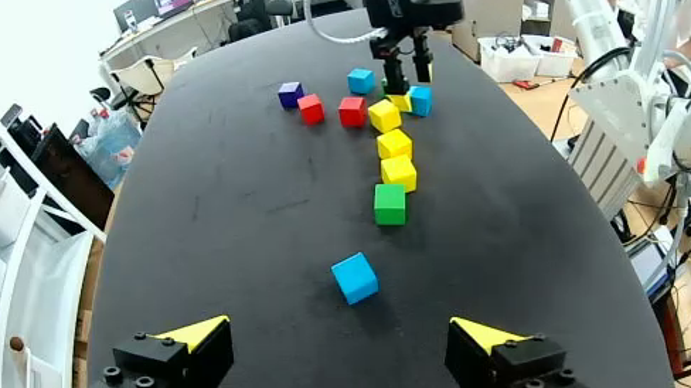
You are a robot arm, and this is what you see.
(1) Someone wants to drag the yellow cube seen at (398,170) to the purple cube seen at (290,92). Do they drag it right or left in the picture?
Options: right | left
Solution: left
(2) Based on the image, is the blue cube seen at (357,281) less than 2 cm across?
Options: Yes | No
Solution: No
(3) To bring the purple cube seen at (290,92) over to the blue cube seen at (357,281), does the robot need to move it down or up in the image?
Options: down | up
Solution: down
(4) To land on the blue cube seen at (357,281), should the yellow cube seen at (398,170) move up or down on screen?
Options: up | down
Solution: down
